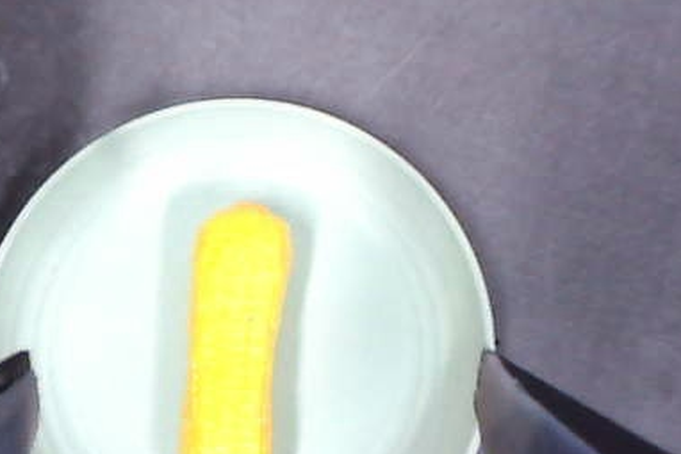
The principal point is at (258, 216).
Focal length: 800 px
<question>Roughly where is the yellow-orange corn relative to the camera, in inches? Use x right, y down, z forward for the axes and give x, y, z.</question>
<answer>[-0.3, 2.4, 11.4]</answer>
